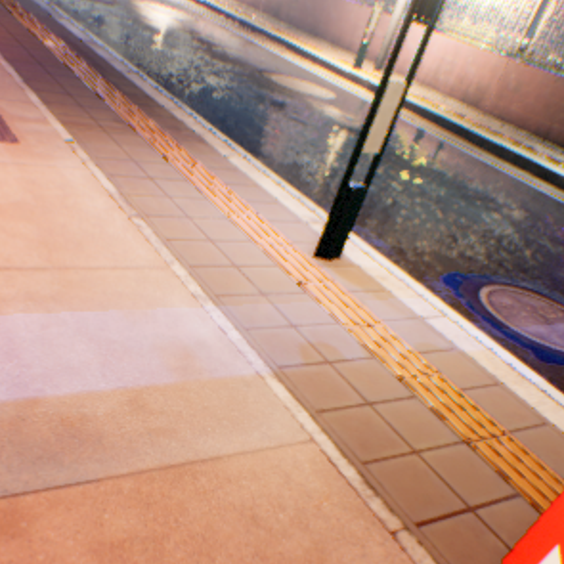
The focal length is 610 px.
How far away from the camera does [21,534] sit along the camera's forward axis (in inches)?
67.5

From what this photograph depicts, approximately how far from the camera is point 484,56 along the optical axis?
14.0 metres

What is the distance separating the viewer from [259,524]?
2.08 meters

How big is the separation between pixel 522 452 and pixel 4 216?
312 centimetres

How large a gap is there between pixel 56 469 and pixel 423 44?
3250mm

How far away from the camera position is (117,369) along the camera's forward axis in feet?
8.60

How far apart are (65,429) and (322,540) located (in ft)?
3.43

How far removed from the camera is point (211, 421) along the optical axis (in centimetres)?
251

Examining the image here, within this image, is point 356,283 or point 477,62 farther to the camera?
point 477,62

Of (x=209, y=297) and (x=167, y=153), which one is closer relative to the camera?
(x=209, y=297)

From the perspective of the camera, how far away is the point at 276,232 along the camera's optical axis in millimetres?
4670

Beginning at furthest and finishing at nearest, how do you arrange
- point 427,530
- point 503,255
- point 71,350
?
1. point 503,255
2. point 71,350
3. point 427,530

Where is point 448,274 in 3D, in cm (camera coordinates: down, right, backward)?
(-1, 141, -568)

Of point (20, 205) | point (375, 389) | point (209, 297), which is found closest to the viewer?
point (375, 389)

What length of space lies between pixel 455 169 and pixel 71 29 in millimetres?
5918

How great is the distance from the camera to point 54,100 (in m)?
6.02

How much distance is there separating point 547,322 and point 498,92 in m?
9.39

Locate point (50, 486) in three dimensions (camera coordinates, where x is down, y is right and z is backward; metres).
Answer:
(0.70, -0.79, -1.92)

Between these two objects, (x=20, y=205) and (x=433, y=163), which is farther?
(x=433, y=163)

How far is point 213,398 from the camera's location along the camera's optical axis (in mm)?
2660

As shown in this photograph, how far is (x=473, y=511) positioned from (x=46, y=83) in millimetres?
5881

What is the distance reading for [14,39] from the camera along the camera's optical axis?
781 centimetres

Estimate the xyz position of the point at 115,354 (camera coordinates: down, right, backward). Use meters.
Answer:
(0.34, -0.77, -2.72)
